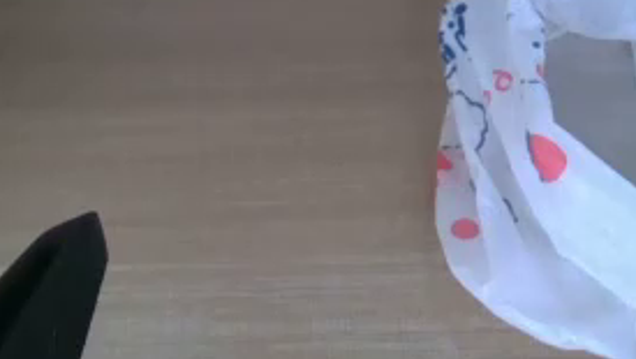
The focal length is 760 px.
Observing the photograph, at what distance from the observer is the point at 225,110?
54.0cm

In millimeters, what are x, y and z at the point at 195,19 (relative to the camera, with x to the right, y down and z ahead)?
(-93, -118, 601)

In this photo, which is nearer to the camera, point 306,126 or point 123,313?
point 123,313

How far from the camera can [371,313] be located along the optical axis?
43.6 centimetres

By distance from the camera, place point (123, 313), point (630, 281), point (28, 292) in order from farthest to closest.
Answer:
1. point (123, 313)
2. point (630, 281)
3. point (28, 292)

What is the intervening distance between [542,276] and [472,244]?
0.041 meters

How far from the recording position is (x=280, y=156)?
1.683 feet

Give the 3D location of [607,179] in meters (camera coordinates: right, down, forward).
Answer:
(0.136, 0.001, 0.366)

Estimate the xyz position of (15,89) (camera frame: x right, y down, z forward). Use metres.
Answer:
(-0.213, -0.062, 0.553)

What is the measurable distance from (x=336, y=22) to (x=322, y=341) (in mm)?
272

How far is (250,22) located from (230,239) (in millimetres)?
202

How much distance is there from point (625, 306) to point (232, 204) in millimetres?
237

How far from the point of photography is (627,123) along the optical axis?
52.9cm

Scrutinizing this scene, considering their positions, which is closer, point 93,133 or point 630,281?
point 630,281

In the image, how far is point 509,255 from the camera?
409 mm

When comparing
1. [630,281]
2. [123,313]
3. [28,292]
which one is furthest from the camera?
[123,313]

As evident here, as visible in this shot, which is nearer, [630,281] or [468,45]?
[630,281]

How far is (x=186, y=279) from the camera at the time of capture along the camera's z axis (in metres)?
0.451

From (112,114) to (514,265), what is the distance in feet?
0.956

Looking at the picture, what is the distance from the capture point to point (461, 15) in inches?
19.06

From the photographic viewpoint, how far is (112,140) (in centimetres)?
52.2

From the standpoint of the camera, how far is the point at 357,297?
0.443m

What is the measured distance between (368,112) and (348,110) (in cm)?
1.4
